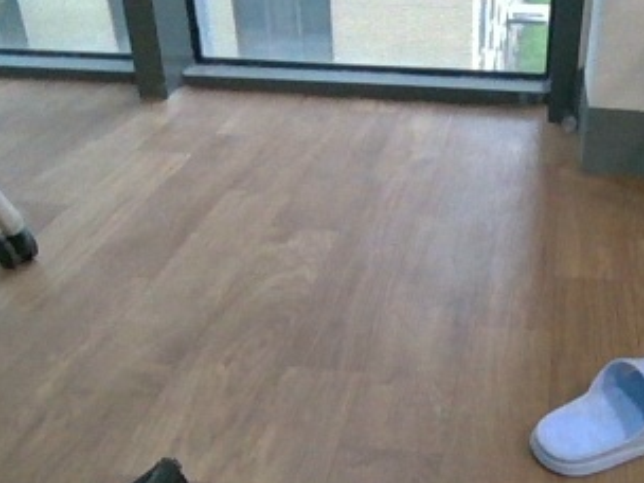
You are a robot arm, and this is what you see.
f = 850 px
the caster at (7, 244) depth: 1217 millimeters
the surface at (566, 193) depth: 1351 millimeters
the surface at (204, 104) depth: 1863 millimeters
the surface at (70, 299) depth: 1158 millimeters
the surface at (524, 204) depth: 1329 millimeters
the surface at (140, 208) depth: 1409 millimeters
